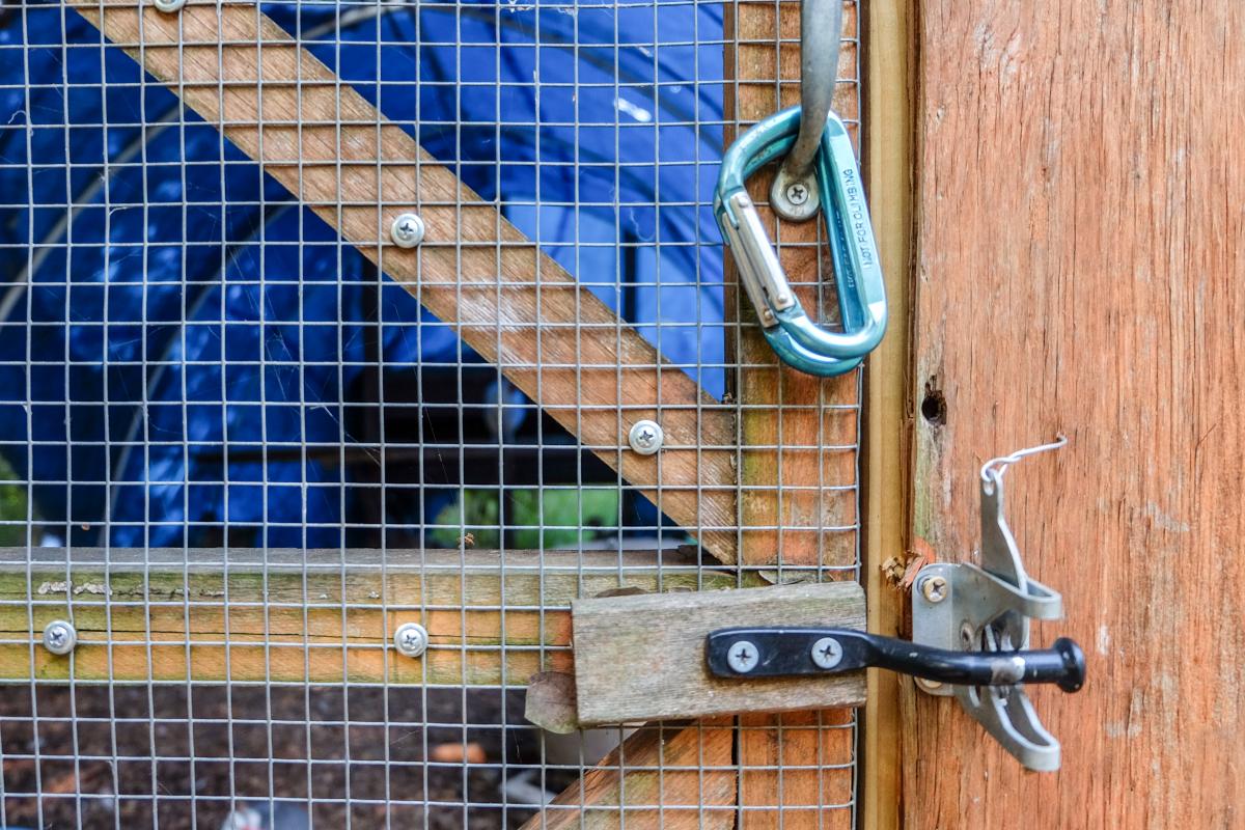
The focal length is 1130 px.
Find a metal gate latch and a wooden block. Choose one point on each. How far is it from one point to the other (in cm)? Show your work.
Metal gate latch: pixel (945, 636), depth ≈ 39.3 cm
Wooden block: pixel (671, 653), depth ≈ 37.1 cm
Gap across the image ≈ 9.6 cm
Depth gap = 39.3 - 37.1 = 2.2 cm
Total distance = sqrt(gap across the image^2 + depth gap^2) = sqrt(9.6^2 + 2.2^2) = 9.8 cm
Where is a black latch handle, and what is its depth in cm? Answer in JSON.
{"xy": [884, 655], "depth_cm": 36.6}
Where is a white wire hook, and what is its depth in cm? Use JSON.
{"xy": [1007, 461], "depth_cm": 37.5}
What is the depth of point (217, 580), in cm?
39.2
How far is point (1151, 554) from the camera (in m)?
0.399
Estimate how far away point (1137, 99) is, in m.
0.393
